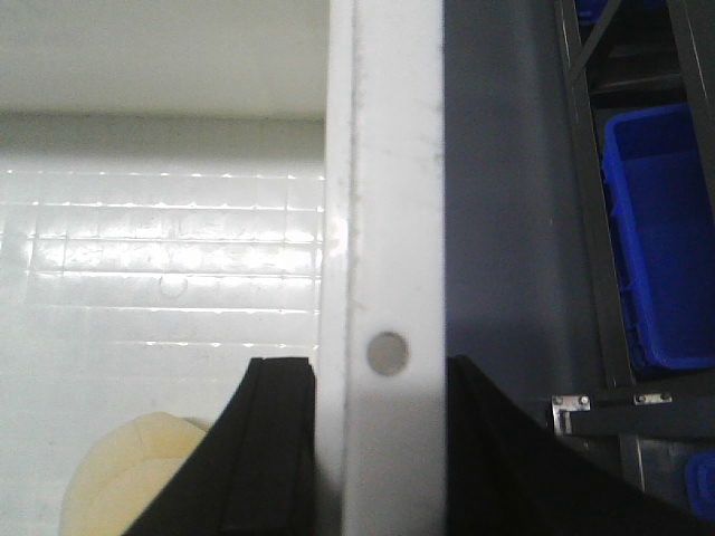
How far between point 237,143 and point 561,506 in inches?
11.26

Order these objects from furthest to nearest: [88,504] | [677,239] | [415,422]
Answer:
[677,239] > [88,504] > [415,422]

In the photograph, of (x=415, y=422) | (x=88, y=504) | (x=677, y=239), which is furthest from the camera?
(x=677, y=239)

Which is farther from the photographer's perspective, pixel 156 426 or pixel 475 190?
pixel 475 190

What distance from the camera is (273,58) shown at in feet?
0.829

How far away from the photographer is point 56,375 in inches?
11.85

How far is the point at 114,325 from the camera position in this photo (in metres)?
0.300

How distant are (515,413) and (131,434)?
0.237 m

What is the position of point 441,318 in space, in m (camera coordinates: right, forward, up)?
(0.013, 0.083, -0.010)

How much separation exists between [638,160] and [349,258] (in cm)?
103.0

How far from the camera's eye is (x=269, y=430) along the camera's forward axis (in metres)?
0.086

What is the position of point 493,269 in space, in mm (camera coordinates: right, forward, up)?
(293, 1191, -43)

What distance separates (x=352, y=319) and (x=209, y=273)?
234 millimetres

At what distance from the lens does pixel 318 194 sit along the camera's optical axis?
0.317 metres

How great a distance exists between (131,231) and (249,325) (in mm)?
86

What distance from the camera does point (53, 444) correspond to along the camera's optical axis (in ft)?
0.972

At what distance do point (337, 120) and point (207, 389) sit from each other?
9.30 inches

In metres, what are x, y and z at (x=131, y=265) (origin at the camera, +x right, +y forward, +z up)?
(-0.124, 0.306, -0.009)

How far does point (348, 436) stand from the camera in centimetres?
8.1

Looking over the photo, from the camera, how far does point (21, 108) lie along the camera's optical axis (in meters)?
0.326

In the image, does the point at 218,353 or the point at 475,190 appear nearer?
the point at 218,353

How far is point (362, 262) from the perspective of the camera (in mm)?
85
